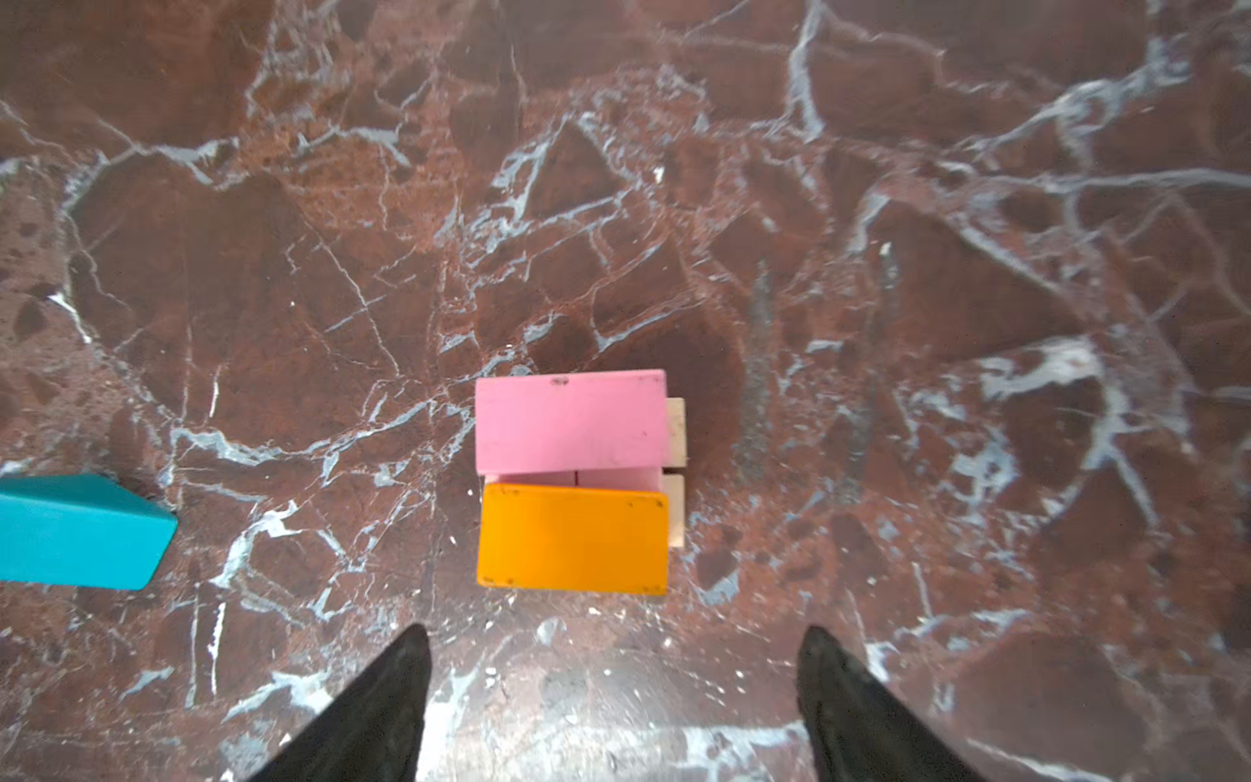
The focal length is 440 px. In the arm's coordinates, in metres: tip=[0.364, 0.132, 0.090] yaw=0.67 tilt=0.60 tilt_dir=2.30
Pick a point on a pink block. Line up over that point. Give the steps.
Pink block: at (572, 419)
Spot straight below the gripper: (610, 591)
Gap right in the image ≈ -0.011 m
Gap up in the image ≈ 0.049 m
Image right, in the arm's axes = (cos(yaw), sin(yaw)) = (cos(0.67), sin(0.67)) = (0.784, 0.621)
Image up, in the arm's axes = (-sin(yaw), cos(yaw)) = (-0.621, 0.784)
Move = gap right · image right + gap up · image up = -0.011 · (0.784, 0.621) + 0.049 · (-0.621, 0.784) = (-0.039, 0.032) m
New position = tip + move = (0.364, 0.132) + (-0.039, 0.032) = (0.325, 0.164) m
Distance to move = √((-0.039)² + 0.032²) = 0.050 m
Lined up already (within 0.02 m)? 0.050 ≥ 0.02, so no
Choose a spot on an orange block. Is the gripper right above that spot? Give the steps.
Orange block: at (572, 538)
Spot straight below the gripper: (610, 591)
Gap right in the image ≈ -0.012 m
Gap up in the image ≈ 0.014 m
Image right, in the arm's axes = (cos(yaw), sin(yaw)) = (cos(0.67), sin(0.67)) = (0.784, 0.621)
Image up, in the arm's axes = (-sin(yaw), cos(yaw)) = (-0.621, 0.784)
Move = gap right · image right + gap up · image up = -0.012 · (0.784, 0.621) + 0.014 · (-0.621, 0.784) = (-0.018, 0.004) m
New position = tip + move = (0.364, 0.132) + (-0.018, 0.004) = (0.346, 0.136) m
Distance to move = √((-0.018)² + 0.004²) = 0.018 m
Lined up (within 0.02 m)? 0.018 < 0.02, so yes
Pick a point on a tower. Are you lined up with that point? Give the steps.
Tower: at (572, 481)
Spot straight below the gripper: (610, 591)
Gap right in the image ≈ -0.013 m
Gap up in the image ≈ 0.030 m
Image right, in the arm's axes = (cos(yaw), sin(yaw)) = (cos(0.67), sin(0.67)) = (0.784, 0.621)
Image up, in the arm's axes = (-sin(yaw), cos(yaw)) = (-0.621, 0.784)
Move = gap right · image right + gap up · image up = -0.013 · (0.784, 0.621) + 0.030 · (-0.621, 0.784) = (-0.029, 0.015) m
New position = tip + move = (0.364, 0.132) + (-0.029, 0.015) = (0.335, 0.147) m
Distance to move = √((-0.029)² + 0.015²) = 0.033 m
Lined up (within 0.02 m)? 0.033 ≥ 0.02, so no
